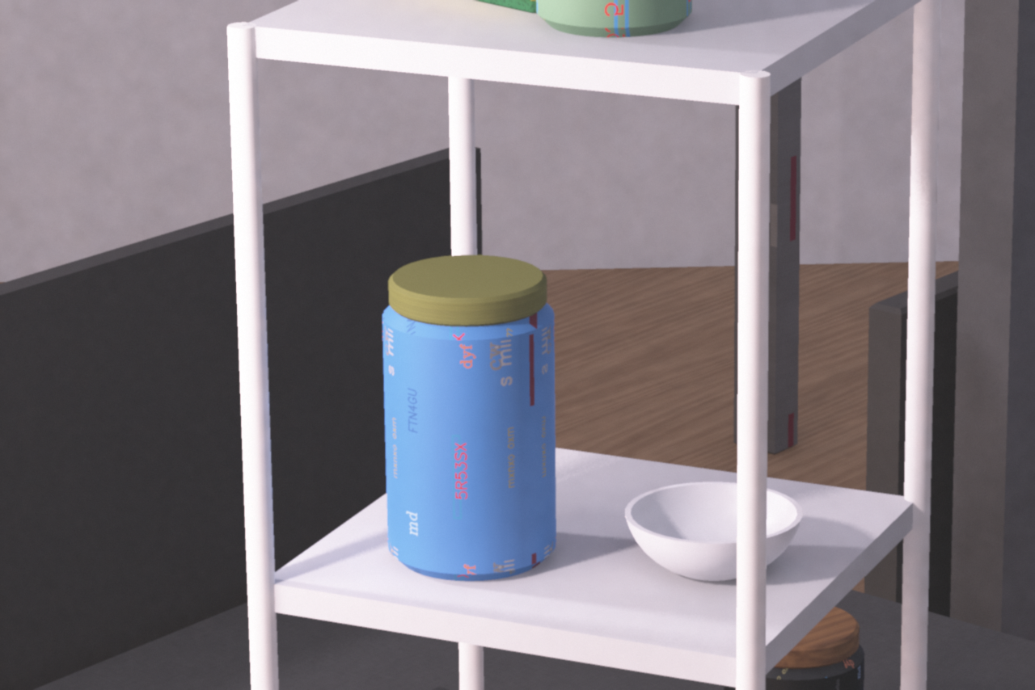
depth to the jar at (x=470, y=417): 6 feet
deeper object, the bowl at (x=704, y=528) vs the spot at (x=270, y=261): the spot at (x=270, y=261)
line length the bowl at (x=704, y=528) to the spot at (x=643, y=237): 12 feet
